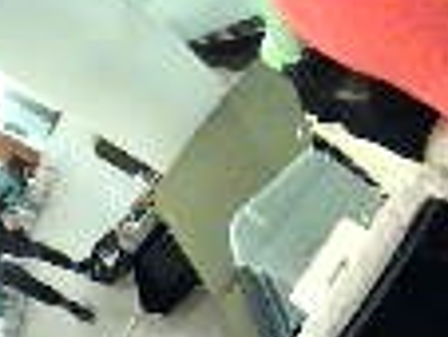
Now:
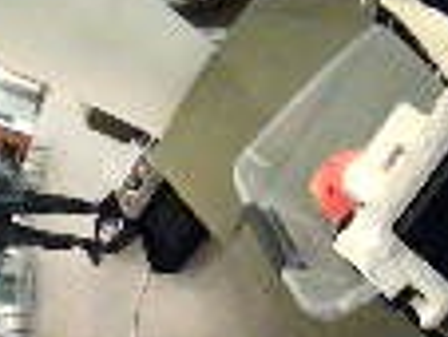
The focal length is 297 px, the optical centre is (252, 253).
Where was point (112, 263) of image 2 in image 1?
[104, 294]
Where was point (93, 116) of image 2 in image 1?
[100, 146]
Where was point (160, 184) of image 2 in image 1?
[158, 225]
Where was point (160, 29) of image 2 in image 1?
[176, 68]
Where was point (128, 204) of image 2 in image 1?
[126, 236]
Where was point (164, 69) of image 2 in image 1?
[176, 108]
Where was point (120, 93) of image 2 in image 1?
[130, 127]
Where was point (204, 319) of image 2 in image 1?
out of view
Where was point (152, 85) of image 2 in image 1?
[163, 122]
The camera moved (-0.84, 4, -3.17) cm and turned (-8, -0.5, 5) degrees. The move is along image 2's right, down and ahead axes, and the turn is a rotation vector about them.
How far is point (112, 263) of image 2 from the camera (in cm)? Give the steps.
In image 1: (104, 294)
Lens distortion: too large to triangulate
Depth by eye ≈ 204.3 cm
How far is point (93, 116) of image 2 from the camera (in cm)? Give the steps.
In image 1: (100, 146)
Lens distortion: too large to triangulate
Depth by eye ≈ 189.9 cm
